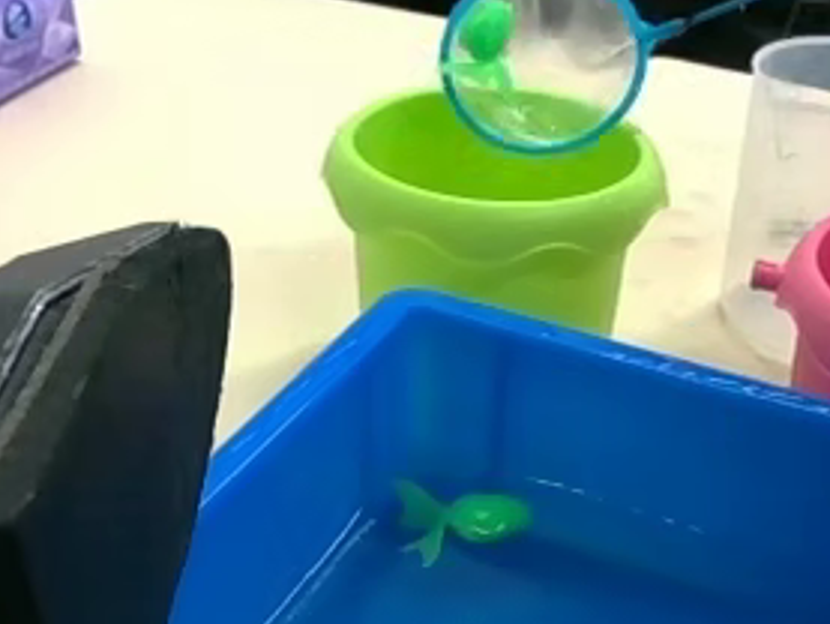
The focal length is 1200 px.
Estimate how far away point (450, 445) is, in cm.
35.5
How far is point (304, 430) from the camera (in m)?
0.305
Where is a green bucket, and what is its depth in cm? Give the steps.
Location: (453, 214)
Endpoints: (331, 192), (644, 224)
Size in pixels = √((644 - 331)² + (224 - 192)²) = 315 px
Real size ≈ 10.4 cm
Distance from the camera = focal length × real size / size in pixels = 1200 × 10.4 / 315 = 39.6 cm
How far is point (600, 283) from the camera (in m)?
0.407
